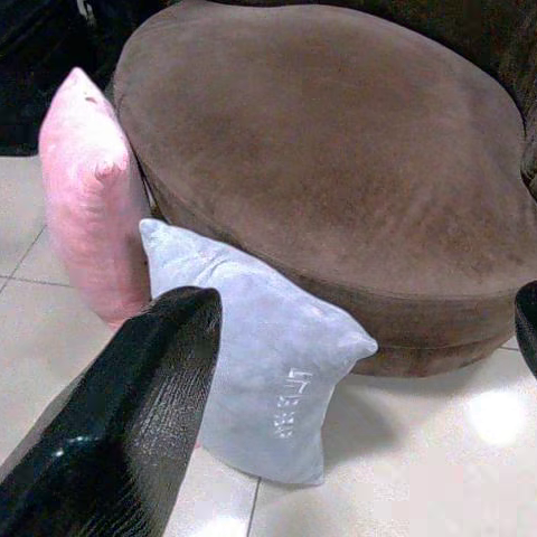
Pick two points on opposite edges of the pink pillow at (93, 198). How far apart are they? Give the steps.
Physical size ≈ 14.9 cm
Edges: (46, 210), (142, 186)
Size in the image = sqrt((142 - 46)^2 + (210 - 186)^2) = 99 px
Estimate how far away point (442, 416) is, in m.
0.774
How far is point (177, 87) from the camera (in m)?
0.616
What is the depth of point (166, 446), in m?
0.072
